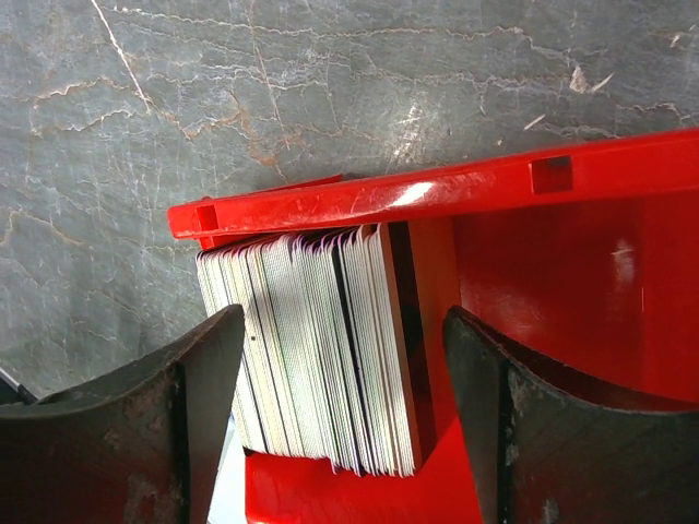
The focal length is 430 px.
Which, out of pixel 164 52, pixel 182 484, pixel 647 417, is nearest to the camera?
pixel 647 417

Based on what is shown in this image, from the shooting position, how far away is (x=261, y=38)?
0.611ft

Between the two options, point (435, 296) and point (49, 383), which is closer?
point (435, 296)

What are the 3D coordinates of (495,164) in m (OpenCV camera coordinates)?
(0.029, -0.019, 0.083)

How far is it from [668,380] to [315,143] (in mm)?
162

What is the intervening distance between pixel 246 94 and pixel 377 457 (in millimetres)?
164

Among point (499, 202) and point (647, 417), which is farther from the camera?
point (499, 202)

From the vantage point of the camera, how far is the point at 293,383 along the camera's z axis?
0.513 feet

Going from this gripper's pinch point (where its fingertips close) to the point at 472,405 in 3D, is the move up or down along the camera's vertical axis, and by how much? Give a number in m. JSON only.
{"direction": "down", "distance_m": 0.021}

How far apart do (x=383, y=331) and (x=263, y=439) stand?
77 millimetres

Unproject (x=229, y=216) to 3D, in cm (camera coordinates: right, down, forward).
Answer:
(-3.3, -1.3, 12.1)

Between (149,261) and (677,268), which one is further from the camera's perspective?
(149,261)

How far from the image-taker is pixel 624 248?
144 millimetres

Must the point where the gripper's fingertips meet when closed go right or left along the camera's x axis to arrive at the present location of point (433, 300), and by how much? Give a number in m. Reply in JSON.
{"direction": "right", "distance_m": 0.032}

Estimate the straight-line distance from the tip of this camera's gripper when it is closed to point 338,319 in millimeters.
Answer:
11

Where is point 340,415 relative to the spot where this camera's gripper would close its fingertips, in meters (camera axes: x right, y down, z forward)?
(0.000, 0.036, 0.001)

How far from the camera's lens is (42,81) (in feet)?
0.847

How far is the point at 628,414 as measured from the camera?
53 millimetres

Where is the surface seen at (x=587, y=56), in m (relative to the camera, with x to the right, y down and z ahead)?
(0.077, -0.067, 0.137)

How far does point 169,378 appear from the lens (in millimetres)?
88

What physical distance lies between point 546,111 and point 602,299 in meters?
0.069

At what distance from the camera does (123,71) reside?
0.744 ft

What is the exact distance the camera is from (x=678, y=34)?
0.126 metres

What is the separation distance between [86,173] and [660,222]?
0.294 m

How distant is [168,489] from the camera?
8.7cm

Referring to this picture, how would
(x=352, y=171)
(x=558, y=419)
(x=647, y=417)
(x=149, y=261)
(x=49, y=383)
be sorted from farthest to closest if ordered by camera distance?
(x=49, y=383) → (x=149, y=261) → (x=352, y=171) → (x=558, y=419) → (x=647, y=417)
